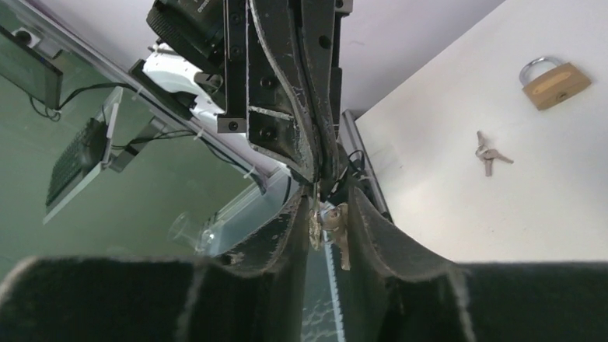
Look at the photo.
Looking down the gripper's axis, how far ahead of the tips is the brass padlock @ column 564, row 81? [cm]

Roughly 27.4 centimeters.

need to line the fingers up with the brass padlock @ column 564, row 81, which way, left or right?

Right, that's it.

